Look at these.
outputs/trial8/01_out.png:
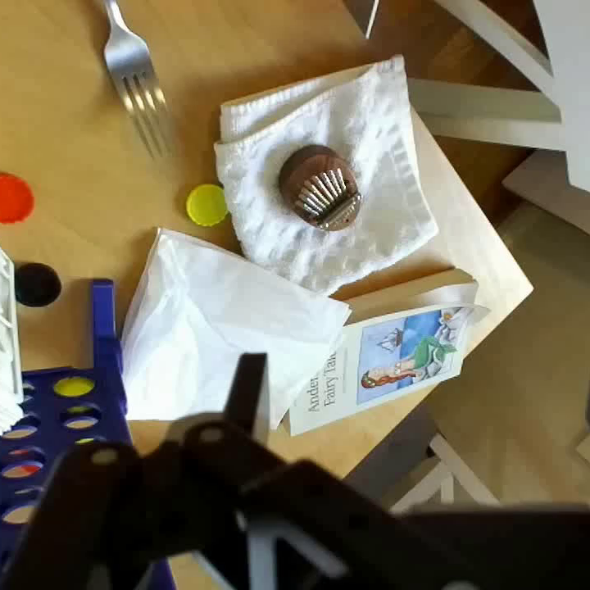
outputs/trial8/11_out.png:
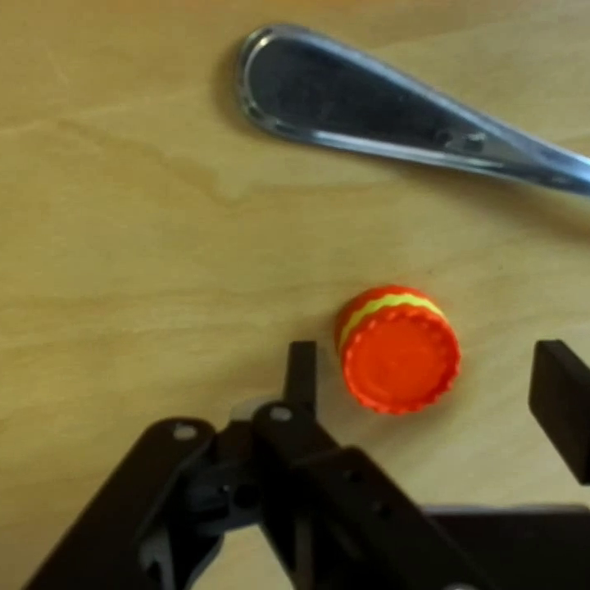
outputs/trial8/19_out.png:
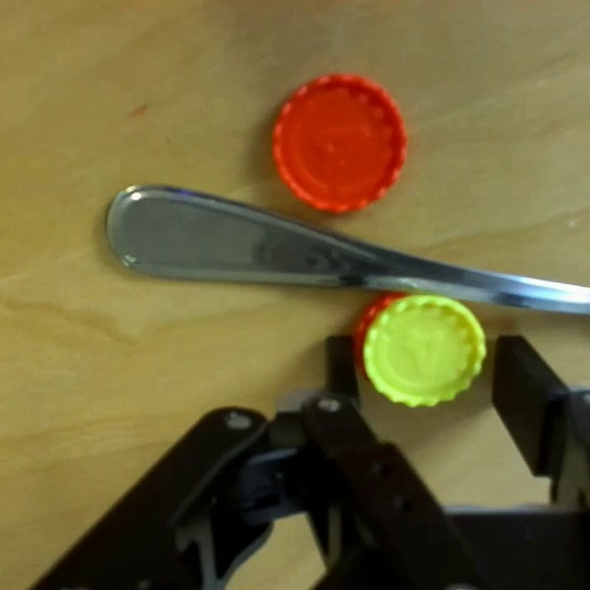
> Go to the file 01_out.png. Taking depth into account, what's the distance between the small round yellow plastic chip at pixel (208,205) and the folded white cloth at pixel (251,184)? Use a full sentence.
The small round yellow plastic chip at pixel (208,205) and the folded white cloth at pixel (251,184) sit about 3.8 centimetres from each other.
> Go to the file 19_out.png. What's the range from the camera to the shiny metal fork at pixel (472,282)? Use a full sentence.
From where the picture was taken, the shiny metal fork at pixel (472,282) is about 15.4 centimetres away.
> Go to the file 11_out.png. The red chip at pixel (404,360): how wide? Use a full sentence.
Edge to edge, the red chip at pixel (404,360) spans 3.1 centimetres.
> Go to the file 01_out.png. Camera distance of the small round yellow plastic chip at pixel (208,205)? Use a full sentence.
By my estimate, the small round yellow plastic chip at pixel (208,205) is 44.3 centimetres from the camera.
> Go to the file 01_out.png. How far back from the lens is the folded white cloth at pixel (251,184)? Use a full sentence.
The image puts the folded white cloth at pixel (251,184) at a depth of 42.8 centimetres.
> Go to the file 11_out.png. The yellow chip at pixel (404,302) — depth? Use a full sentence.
The distance between the lens and the yellow chip at pixel (404,302) is 15.7 centimetres.
